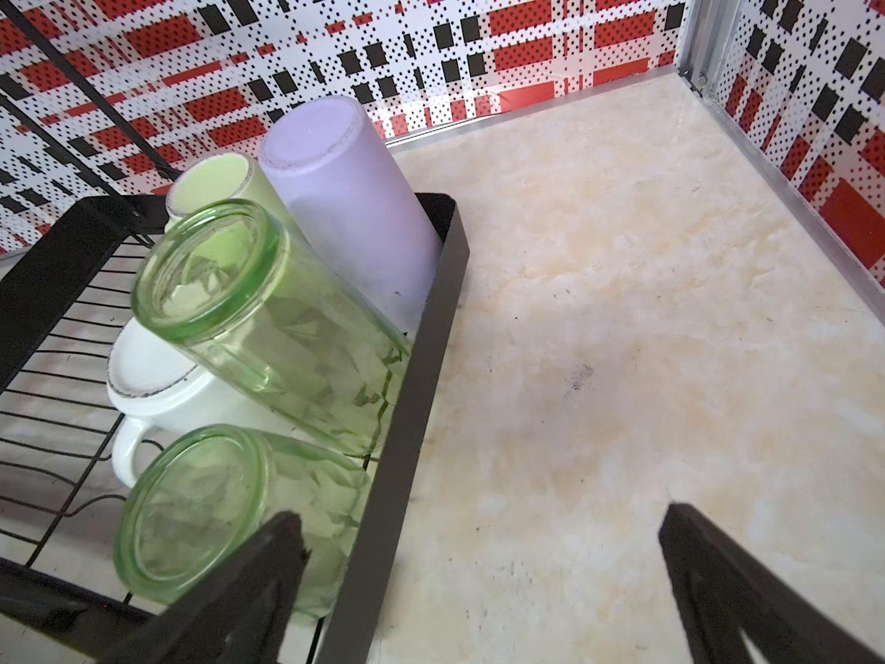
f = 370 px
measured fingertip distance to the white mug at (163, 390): 20.2 cm
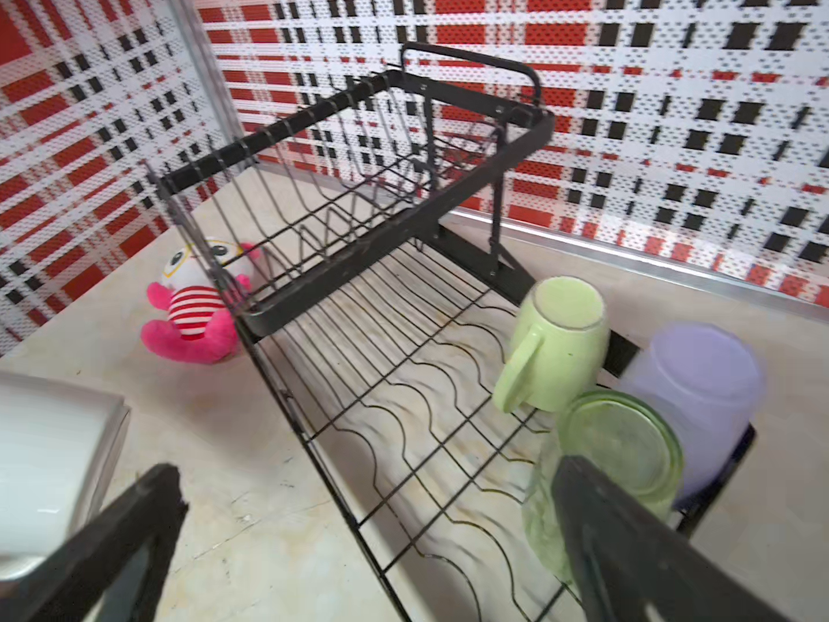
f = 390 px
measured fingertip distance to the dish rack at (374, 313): 41.1 cm
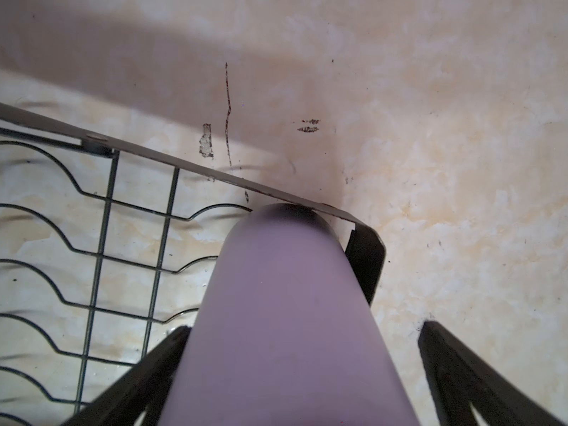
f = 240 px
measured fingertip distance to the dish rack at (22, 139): 20.7 cm
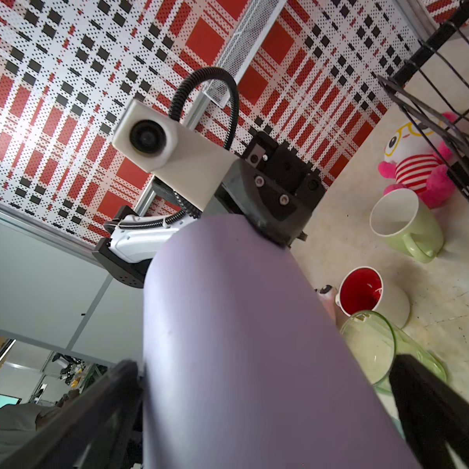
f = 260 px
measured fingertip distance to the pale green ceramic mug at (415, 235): 38.0 cm
